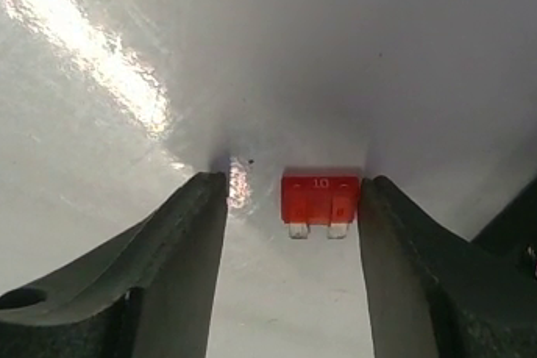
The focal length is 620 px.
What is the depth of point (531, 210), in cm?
14.9
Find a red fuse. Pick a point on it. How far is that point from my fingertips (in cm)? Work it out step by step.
Where the fingertips would meet: pixel (279, 186), depth ≈ 14.9 cm
Red fuse: pixel (314, 197), depth ≈ 14.9 cm
Ahead = object depth - fingertip depth = 14.9 - 14.9 = 0.0 cm
Right of the fingertips ≈ 0.9 cm
Down from the fingertips ≈ 0.3 cm
Straight-line distance = √(ahead² + right² + down²) = √(0.0² + 0.9² + 0.3²) = 0.9 cm
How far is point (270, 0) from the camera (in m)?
0.128
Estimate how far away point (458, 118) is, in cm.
14.3
